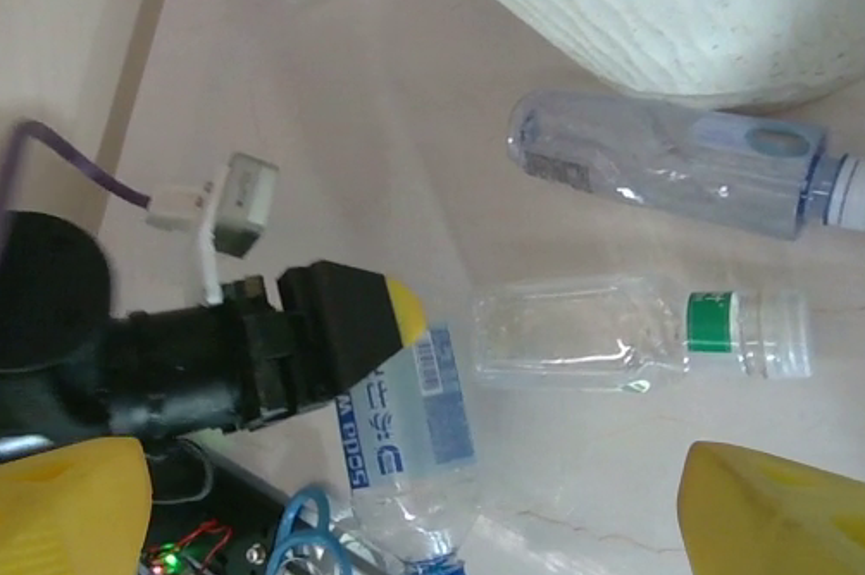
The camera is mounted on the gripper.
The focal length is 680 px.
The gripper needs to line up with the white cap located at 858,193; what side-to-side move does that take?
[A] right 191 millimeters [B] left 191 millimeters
[A] right 191 millimeters
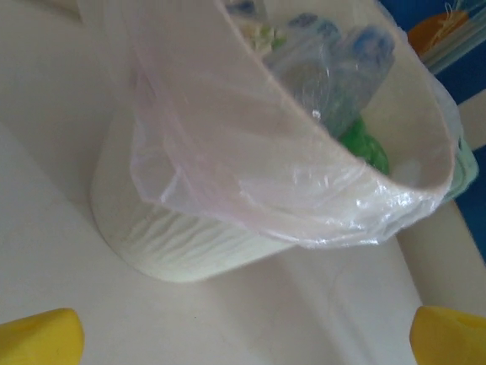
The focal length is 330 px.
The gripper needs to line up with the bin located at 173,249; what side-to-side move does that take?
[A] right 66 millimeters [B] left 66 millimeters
[B] left 66 millimeters
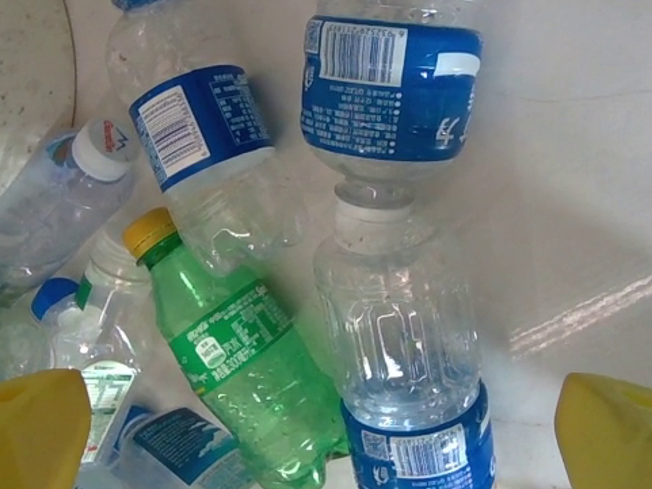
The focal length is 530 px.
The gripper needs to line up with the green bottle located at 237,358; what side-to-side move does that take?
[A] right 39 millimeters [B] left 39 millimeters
[B] left 39 millimeters
